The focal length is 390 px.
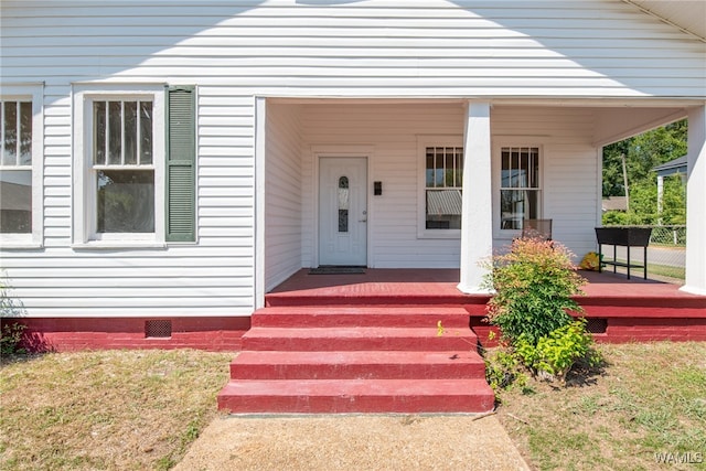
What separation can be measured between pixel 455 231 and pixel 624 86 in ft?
9.96

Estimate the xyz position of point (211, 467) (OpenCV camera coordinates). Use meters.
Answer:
(-0.92, 1.50, 2.50)

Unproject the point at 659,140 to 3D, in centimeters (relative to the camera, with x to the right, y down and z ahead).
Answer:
(2287, -709, 2881)

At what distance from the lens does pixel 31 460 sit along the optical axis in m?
2.60

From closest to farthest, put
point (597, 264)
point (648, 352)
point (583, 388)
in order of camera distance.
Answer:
point (583, 388)
point (648, 352)
point (597, 264)

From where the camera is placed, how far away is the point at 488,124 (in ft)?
14.4

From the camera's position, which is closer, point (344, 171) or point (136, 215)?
point (136, 215)

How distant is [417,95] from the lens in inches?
171

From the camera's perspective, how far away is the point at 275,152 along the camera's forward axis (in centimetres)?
481

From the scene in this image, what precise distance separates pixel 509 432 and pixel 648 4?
4702mm

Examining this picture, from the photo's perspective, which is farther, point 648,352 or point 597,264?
point 597,264

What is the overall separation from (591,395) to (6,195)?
20.8 ft

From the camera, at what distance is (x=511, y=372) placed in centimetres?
359

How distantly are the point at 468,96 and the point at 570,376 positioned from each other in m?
3.08

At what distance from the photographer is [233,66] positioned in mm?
4281

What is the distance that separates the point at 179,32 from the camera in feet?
13.9

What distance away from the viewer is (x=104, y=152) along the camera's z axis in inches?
169

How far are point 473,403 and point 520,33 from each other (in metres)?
3.92

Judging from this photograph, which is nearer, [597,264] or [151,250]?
[151,250]

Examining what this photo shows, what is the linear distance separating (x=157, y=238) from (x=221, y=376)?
66.8 inches

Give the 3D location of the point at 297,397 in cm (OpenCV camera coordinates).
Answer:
(-45, 132, 314)

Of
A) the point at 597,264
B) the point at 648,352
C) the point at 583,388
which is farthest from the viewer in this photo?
the point at 597,264

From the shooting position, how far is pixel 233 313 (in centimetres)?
430
